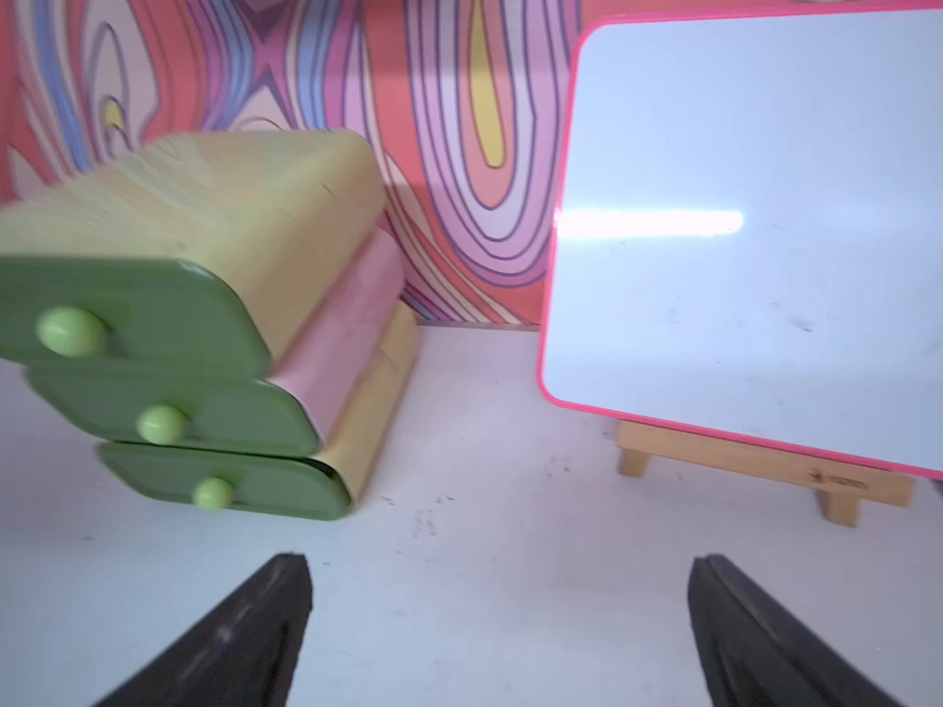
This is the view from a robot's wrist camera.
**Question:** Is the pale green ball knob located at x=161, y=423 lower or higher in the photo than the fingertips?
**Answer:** The pale green ball knob located at x=161, y=423 is higher in the photo.

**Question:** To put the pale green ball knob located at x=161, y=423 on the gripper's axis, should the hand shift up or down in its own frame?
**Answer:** You'd move down.

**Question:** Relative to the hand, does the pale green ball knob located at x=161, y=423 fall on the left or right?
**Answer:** Left, no doubt.

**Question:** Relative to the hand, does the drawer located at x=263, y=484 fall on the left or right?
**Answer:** Left, no doubt.

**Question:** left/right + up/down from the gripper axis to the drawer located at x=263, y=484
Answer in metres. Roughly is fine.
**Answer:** It's 0.19 m to the left and 0.13 m down.

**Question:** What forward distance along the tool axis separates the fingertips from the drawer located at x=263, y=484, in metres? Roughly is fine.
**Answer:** 0.17 m.

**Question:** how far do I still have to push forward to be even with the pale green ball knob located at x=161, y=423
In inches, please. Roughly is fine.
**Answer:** I'd say 6 in.

